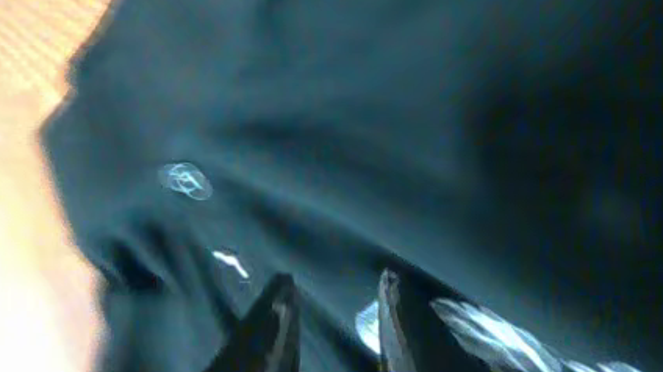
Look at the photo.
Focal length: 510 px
So is the dark cloth at x=490, y=97 left of the fingers, or right of them?
[a] right
[b] left
Answer:
[a]
if the hand moves 7 cm straight ahead, does it still fall short of the dark cloth at x=490, y=97
[a] Yes
[b] No
Answer:
[b]
Is the dark cloth at x=490, y=97 higher or lower than the gripper's aim point in the wrist camera, and by what distance?
[a] up by 3 cm
[b] down by 3 cm
Answer:
[a]
